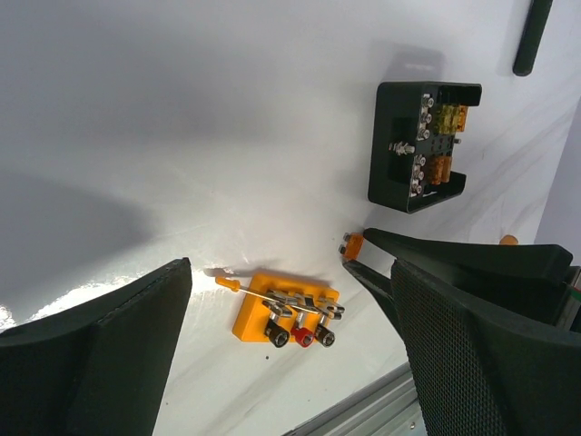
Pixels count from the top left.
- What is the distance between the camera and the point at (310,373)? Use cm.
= 28
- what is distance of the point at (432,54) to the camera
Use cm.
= 27
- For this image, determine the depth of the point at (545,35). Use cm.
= 41
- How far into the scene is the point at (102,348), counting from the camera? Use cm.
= 8
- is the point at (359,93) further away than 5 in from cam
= yes
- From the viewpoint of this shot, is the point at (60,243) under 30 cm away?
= yes
